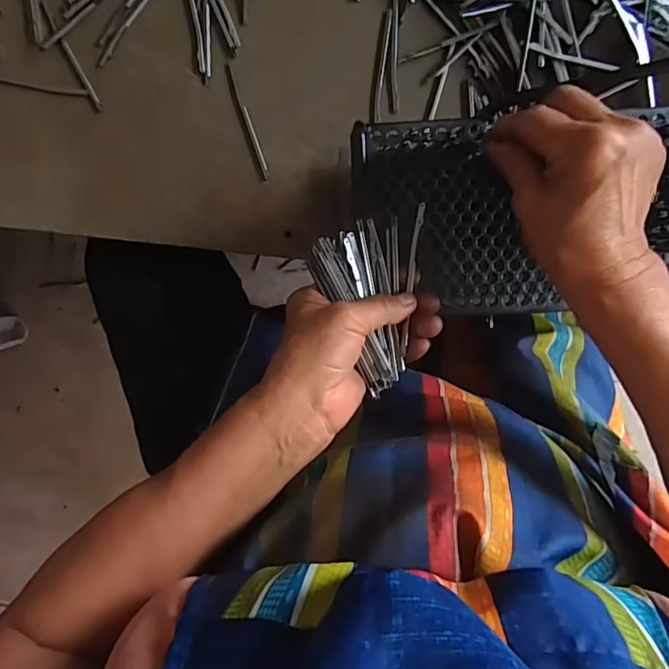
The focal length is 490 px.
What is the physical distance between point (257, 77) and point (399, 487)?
0.37 meters

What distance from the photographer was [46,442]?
1016mm

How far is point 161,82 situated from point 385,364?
32.9 cm

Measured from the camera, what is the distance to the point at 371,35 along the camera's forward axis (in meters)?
0.43

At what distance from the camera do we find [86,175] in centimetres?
44.3

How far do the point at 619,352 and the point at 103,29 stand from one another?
0.49 meters

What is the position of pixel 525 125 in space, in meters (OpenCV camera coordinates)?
(0.108, -0.119, 0.276)

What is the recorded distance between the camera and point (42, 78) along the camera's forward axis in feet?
1.44

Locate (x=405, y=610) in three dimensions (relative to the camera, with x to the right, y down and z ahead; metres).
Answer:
(0.025, 0.097, 0.171)

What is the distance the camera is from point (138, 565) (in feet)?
0.91

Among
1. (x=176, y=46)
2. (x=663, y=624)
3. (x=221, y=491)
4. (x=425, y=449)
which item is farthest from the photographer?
(x=176, y=46)

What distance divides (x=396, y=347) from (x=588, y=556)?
17.0 cm

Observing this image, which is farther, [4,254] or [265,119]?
[4,254]

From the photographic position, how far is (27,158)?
1.446ft

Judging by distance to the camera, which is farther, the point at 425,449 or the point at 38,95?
the point at 38,95

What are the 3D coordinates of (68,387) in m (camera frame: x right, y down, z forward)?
(-0.546, 0.109, 0.999)

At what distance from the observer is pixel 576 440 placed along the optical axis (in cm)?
40.5

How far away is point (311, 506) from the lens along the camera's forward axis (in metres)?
0.29

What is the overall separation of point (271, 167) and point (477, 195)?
0.19 metres

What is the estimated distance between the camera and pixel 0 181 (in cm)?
43.6

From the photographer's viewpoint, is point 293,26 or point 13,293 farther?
point 13,293

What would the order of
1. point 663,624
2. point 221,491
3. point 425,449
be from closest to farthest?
point 663,624, point 221,491, point 425,449

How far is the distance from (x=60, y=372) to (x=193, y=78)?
771 millimetres
